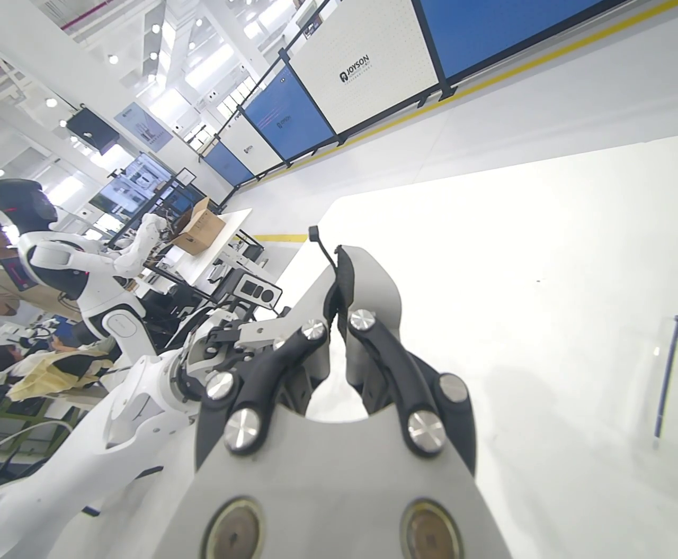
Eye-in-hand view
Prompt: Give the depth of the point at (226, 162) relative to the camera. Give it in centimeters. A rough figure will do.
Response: 453 centimeters

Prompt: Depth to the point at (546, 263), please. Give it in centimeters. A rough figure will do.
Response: 29 centimeters

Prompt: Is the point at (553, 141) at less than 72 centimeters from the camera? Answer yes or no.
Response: no

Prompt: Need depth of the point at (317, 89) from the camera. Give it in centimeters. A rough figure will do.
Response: 259 centimeters

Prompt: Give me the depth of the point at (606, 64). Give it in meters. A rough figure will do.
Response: 1.22 meters

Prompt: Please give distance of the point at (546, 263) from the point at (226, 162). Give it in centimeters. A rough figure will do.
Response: 531 centimeters

